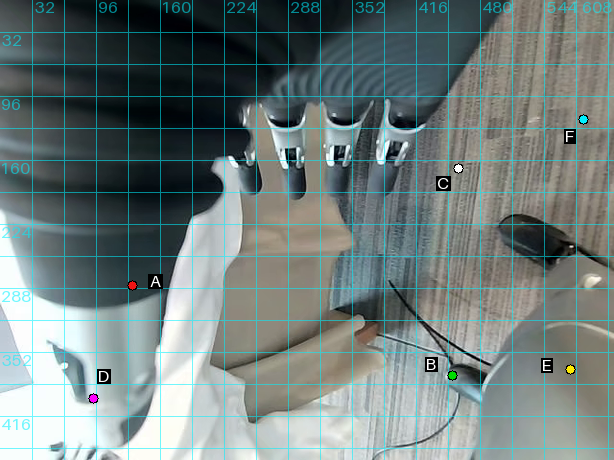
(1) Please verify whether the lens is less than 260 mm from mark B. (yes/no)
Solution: No
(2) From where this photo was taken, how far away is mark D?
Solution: It's roughly 72 mm from the lens.
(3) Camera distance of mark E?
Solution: I'd say 179 mm.
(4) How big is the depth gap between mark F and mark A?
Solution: It's 422 mm deeper.
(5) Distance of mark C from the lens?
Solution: Mark C sits about 607 mm away.
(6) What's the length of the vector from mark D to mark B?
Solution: 733 mm
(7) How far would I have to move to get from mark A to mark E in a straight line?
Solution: approx 239 mm
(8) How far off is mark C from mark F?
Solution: Approximately 194 mm.
